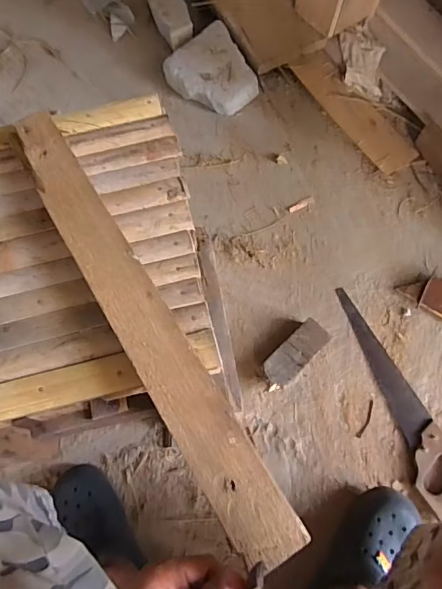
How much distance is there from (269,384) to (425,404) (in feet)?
0.94

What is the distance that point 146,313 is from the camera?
0.44m

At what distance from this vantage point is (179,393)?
1.350ft

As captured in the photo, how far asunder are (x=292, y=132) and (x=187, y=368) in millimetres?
800

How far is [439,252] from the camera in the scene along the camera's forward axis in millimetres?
922

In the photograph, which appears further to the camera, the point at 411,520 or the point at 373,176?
the point at 373,176

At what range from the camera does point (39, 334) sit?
0.48 metres

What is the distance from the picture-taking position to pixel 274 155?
102.5 centimetres

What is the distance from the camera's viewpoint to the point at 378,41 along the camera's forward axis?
3.450 feet

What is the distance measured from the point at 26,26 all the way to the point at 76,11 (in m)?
0.14

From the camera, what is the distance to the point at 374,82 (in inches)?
41.61

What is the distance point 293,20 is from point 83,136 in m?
0.80

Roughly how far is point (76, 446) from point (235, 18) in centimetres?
103.1

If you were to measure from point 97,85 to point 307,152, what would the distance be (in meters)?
0.55

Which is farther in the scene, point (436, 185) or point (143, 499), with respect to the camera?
point (436, 185)

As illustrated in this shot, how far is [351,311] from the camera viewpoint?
2.911 ft

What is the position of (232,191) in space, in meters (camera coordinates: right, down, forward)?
(0.026, -0.229, 1.003)

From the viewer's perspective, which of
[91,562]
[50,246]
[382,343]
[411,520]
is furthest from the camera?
[382,343]

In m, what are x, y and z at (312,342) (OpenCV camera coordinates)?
(0.168, 0.089, 0.831)

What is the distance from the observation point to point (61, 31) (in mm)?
1221

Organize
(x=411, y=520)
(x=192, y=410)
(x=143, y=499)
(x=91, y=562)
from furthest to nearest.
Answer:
(x=143, y=499) > (x=411, y=520) > (x=91, y=562) > (x=192, y=410)

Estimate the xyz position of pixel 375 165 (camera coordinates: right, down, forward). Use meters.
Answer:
(0.341, -0.287, 1.004)

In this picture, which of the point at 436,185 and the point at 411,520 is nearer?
the point at 411,520
